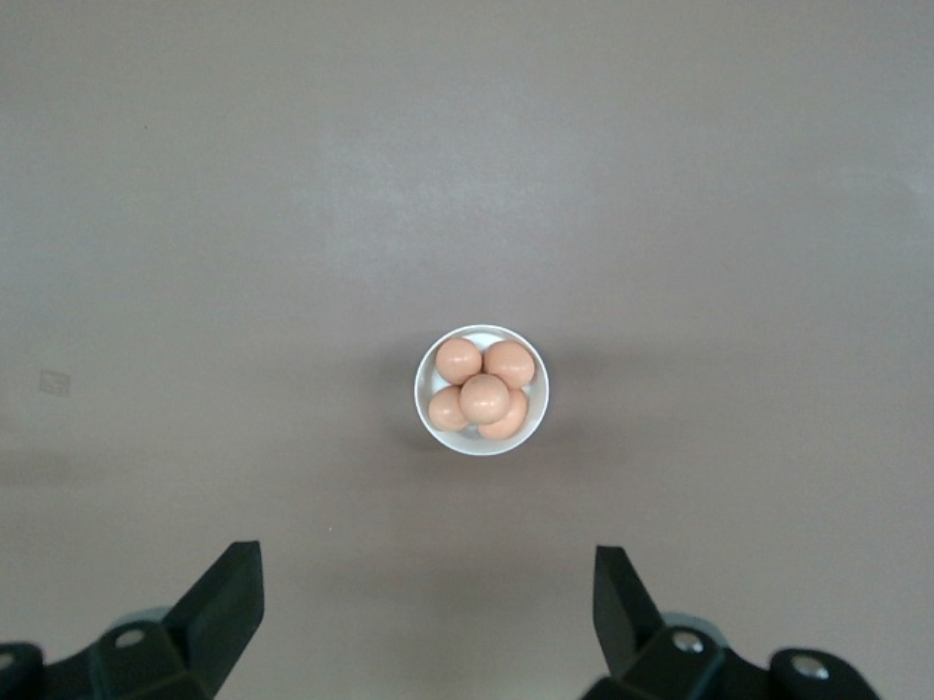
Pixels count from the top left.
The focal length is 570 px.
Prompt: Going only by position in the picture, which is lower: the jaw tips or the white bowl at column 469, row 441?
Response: the jaw tips

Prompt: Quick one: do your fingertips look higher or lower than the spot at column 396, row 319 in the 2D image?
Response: lower

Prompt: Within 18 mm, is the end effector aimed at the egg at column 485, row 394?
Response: nope

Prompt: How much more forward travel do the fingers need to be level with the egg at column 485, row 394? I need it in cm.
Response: roughly 32.3 cm

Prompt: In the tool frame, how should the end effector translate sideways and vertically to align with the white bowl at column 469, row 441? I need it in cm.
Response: right by 1.3 cm; down by 6.5 cm

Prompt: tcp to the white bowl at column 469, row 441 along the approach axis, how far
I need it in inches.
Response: roughly 14.0 in

